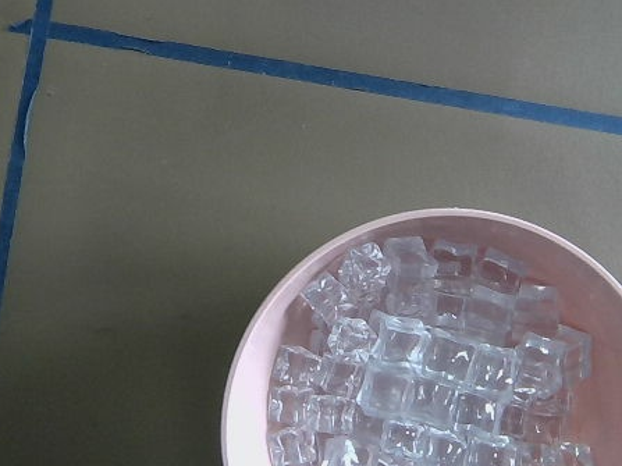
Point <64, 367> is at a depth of 15.6 in.
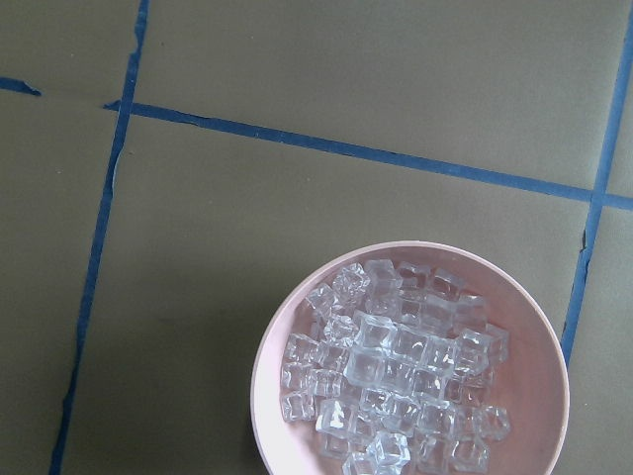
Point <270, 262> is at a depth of 15.3 in.
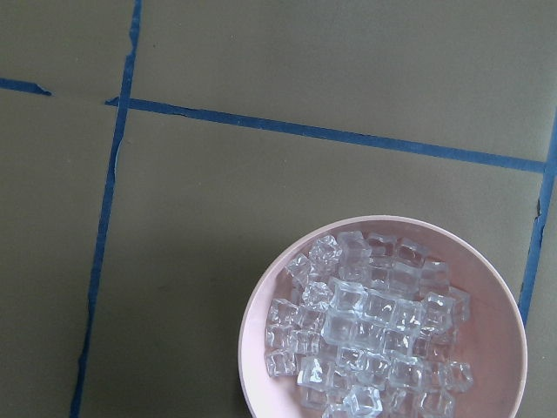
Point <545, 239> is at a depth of 14.4 in.
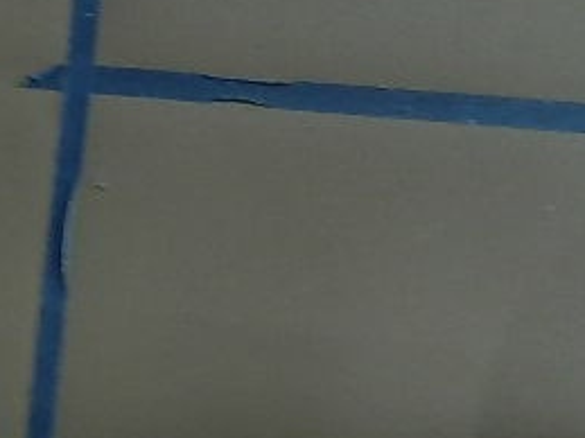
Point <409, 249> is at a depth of 14.4 in.
